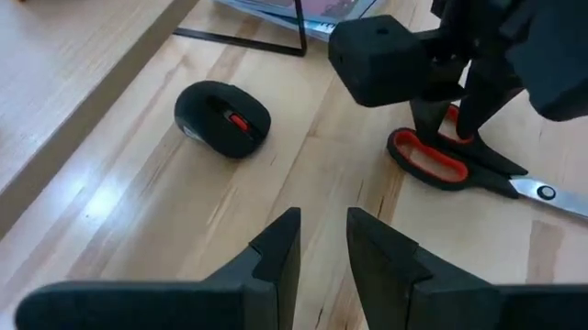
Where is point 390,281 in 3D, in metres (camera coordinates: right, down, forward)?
(0.022, 0.026, 0.069)

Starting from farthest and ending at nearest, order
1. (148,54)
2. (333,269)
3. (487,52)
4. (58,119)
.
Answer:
(333,269), (487,52), (148,54), (58,119)

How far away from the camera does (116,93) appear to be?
13.2 cm

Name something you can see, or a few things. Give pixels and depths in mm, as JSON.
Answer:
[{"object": "black mouse", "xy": [223, 116], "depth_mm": 264}]

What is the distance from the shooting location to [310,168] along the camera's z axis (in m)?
0.260

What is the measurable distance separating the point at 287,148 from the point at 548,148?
8.44 inches

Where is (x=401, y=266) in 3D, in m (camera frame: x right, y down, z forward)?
(0.023, 0.021, 0.064)

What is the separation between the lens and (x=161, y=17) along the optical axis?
14.5cm

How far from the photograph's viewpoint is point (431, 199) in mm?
232

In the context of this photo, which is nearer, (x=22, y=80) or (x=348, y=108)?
(x=22, y=80)

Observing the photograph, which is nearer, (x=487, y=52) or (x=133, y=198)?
(x=487, y=52)

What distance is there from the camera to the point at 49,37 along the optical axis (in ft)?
0.489

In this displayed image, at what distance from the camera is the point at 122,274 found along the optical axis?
238 mm

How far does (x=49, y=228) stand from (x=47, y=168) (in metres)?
0.207

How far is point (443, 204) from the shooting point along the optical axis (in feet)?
0.749

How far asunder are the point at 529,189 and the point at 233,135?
0.778 ft

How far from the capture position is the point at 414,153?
0.823 ft
